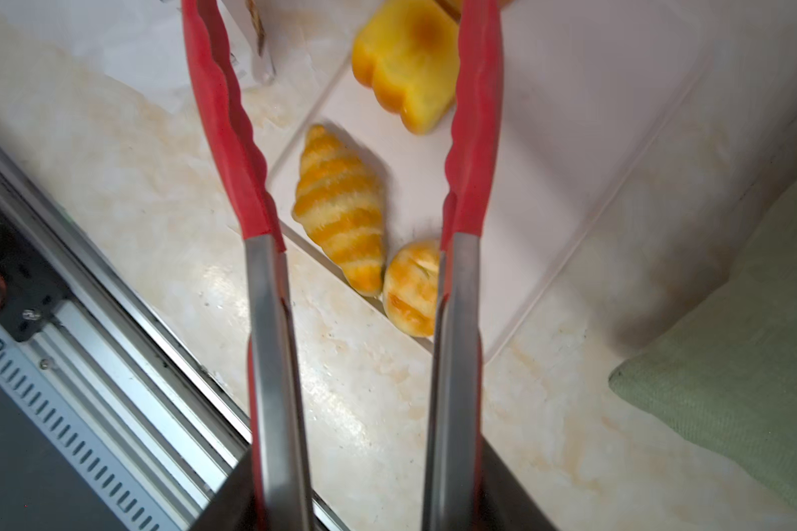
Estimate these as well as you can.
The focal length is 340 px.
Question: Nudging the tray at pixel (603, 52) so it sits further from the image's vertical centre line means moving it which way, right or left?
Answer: right

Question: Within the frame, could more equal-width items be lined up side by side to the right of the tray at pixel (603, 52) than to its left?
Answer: no

